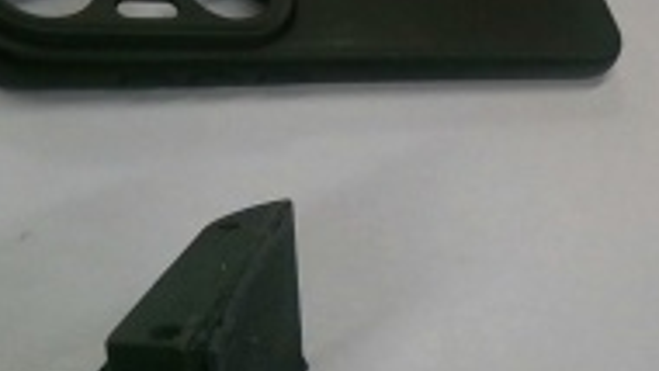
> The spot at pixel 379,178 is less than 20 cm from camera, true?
yes
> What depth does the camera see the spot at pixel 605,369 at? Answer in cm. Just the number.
17
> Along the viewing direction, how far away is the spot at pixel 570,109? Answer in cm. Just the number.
21
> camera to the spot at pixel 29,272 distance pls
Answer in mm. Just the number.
142
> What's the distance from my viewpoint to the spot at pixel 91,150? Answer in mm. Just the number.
156
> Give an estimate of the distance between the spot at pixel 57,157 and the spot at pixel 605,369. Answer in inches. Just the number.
5
